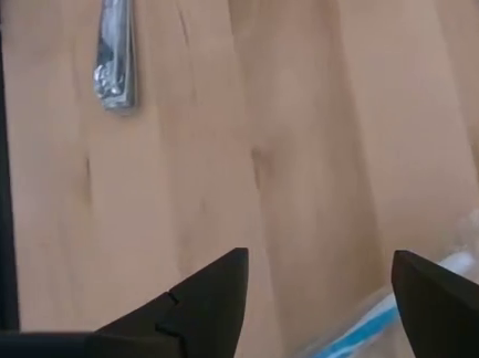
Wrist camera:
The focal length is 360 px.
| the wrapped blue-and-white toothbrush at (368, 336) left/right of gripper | right |
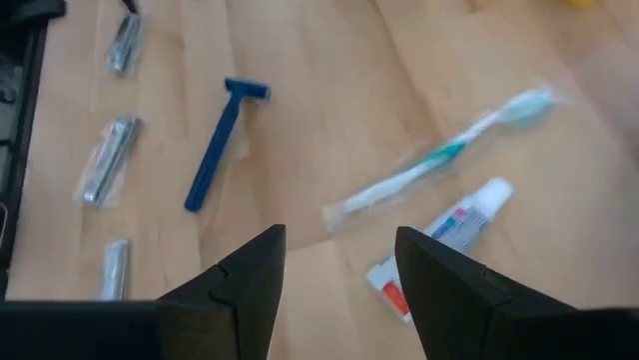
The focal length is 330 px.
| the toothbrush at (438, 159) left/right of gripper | right |
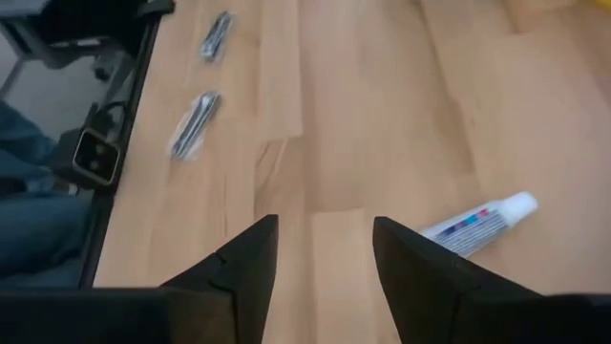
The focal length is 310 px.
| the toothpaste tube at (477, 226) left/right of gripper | right |
